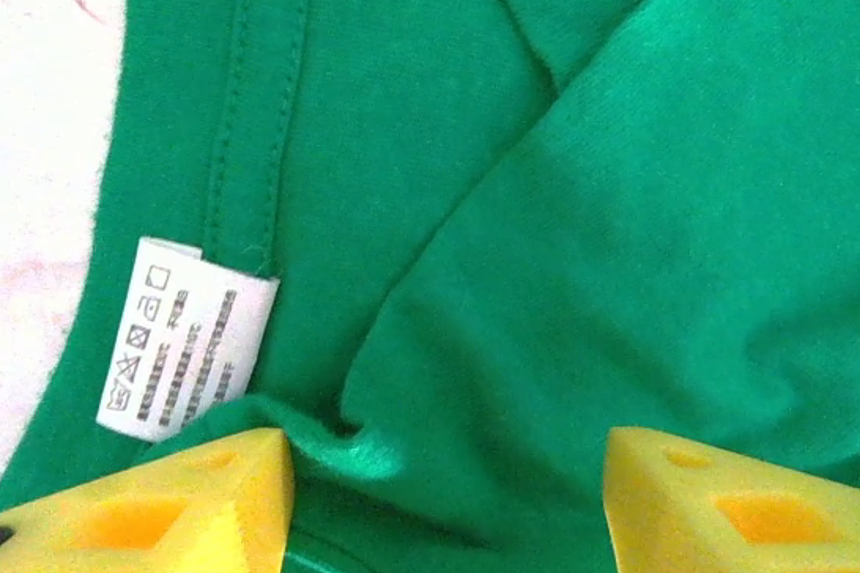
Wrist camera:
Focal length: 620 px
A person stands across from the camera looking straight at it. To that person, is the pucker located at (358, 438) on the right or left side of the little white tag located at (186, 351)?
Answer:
Left
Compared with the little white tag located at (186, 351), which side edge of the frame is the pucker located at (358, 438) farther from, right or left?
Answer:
Left
